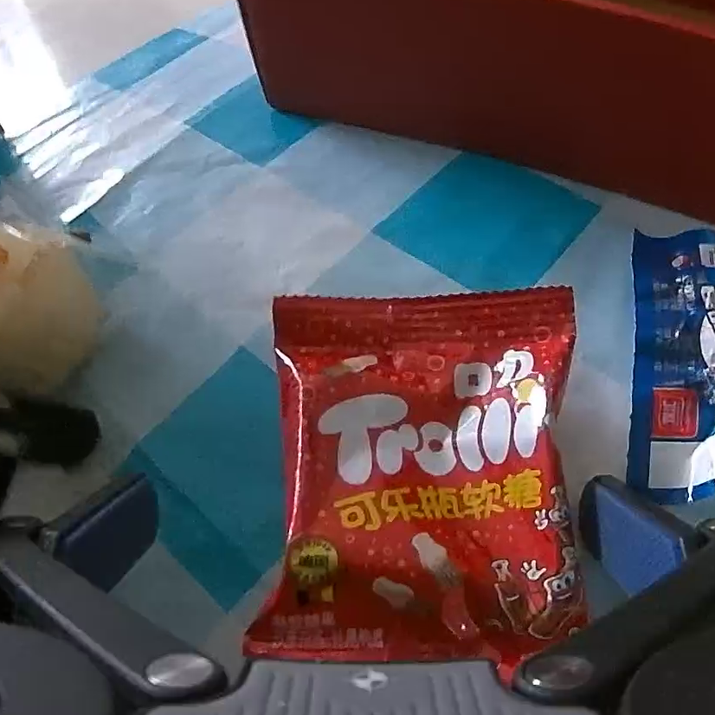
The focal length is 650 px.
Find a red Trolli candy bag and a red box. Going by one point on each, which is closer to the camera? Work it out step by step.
Red Trolli candy bag: pixel (428, 512), depth ≈ 12.3 cm
Red box: pixel (629, 90), depth ≈ 17.0 cm
Compare the depths: 12.3 < 17.0
Answer: red Trolli candy bag
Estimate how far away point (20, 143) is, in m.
0.283
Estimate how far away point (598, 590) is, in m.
0.121
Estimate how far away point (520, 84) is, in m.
0.188
